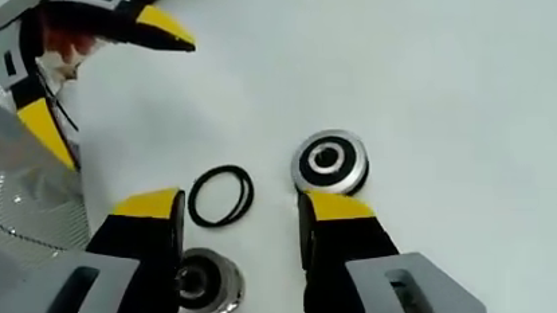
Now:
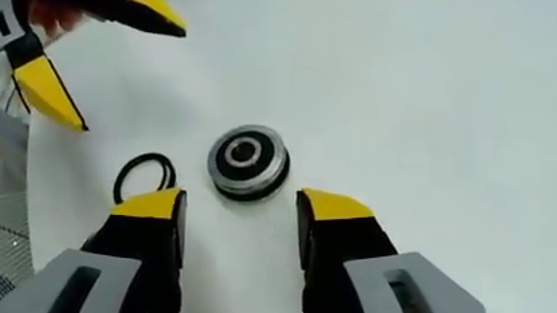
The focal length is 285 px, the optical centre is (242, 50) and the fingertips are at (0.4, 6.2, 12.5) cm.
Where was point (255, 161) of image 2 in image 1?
[336, 167]
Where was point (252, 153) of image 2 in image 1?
[332, 159]
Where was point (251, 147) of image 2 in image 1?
[333, 152]
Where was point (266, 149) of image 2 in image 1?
[348, 154]
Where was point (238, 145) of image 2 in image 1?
[320, 151]
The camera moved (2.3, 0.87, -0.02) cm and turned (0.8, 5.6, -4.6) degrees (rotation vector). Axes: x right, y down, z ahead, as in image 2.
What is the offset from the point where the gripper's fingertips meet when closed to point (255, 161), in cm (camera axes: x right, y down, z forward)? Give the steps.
Match in image 1: (336, 167)
Lens distortion: too large to triangulate
Depth by eye ≈ 13.3 cm
Right of the camera ≈ 0.7 cm
Down from the camera ≈ 5.5 cm
Offset = (right, down, depth) − fingertips = (0.7, 5.5, 13.3) − (0.4, 6.2, 12.5) = (0.3, -0.7, 0.8) cm
Would the fingertips close on that exact spot? maybe
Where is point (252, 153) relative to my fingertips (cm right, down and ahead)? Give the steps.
Match in image 1: (332, 159)
Lens distortion: too large to triangulate
Depth by eye ≈ 13.8 cm
Right of the camera ≈ 0.5 cm
Down from the camera ≈ 5.3 cm
Offset = (right, down, depth) − fingertips = (0.5, 5.3, 13.8) − (0.4, 6.2, 12.5) = (0.1, -0.9, 1.3) cm
Would the fingertips close on that exact spot? maybe
